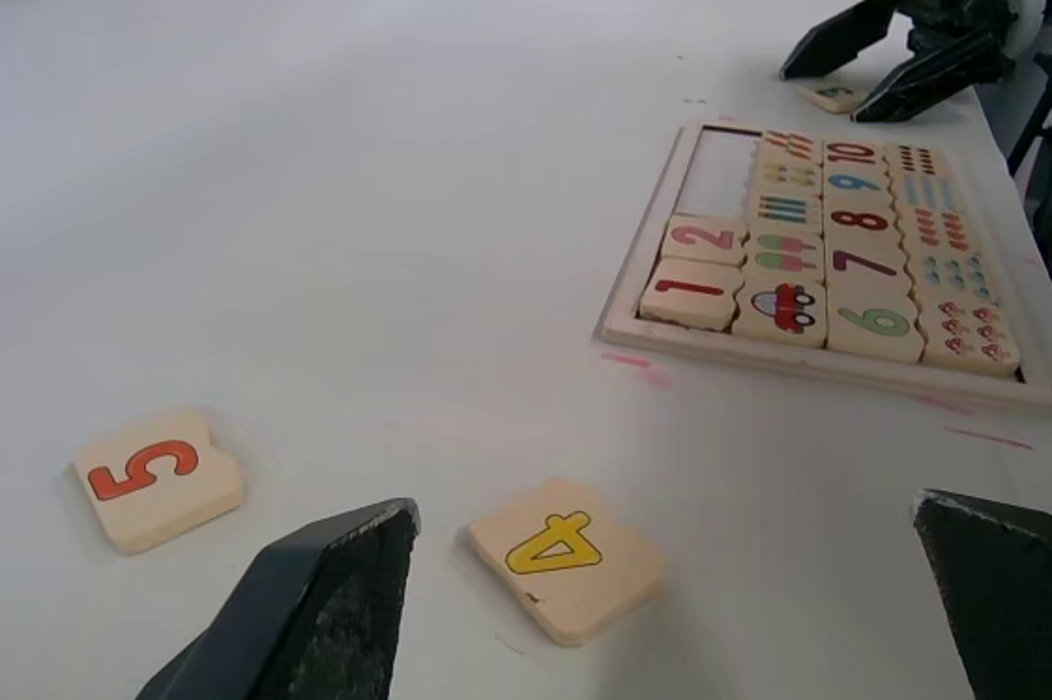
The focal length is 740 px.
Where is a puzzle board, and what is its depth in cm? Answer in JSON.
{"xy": [850, 266], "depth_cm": 24.7}
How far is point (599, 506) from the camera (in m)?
0.166
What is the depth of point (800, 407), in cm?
19.8
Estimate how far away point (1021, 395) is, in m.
0.199
